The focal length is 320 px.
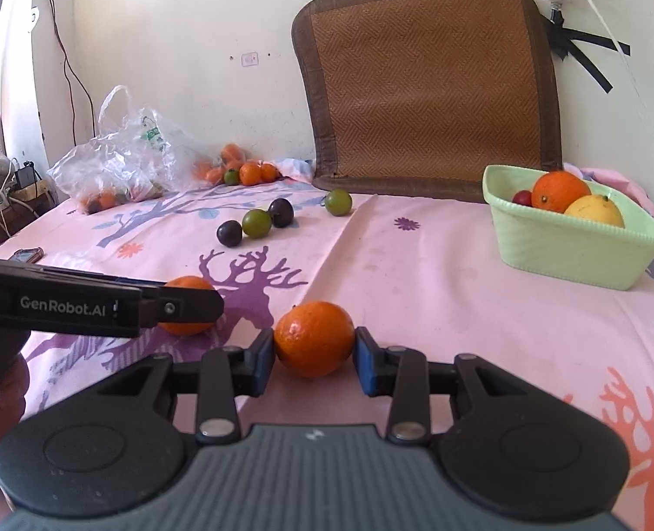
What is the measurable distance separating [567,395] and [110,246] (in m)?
0.427

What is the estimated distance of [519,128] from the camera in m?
0.375

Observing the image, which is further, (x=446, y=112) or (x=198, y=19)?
(x=198, y=19)

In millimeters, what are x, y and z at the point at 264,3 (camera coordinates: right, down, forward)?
(-100, -446, 410)

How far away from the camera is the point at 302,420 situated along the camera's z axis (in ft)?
0.437

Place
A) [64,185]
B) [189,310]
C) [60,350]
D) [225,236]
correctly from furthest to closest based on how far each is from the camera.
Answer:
[64,185]
[225,236]
[60,350]
[189,310]

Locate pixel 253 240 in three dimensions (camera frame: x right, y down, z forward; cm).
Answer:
(-6.8, -2.4, 29.9)

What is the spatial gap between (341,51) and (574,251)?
420 mm

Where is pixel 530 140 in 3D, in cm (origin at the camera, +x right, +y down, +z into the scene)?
(29.7, -17.8, 37.7)

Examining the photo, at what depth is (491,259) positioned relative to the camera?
0.240m

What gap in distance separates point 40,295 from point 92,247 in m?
0.303

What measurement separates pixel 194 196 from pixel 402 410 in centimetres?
46.5

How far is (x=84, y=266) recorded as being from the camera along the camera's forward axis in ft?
0.910

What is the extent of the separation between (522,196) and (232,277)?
0.298 meters

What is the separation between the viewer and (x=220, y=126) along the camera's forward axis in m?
0.560

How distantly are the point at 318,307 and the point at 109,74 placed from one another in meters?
0.846

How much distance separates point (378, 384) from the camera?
0.314 feet

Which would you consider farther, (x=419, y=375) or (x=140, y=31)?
(x=140, y=31)

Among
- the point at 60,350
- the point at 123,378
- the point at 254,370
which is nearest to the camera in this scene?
the point at 123,378

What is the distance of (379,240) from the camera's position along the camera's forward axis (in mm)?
281

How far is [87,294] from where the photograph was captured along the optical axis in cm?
9.3

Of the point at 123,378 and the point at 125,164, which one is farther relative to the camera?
the point at 125,164

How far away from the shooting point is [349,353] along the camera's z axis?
130 millimetres
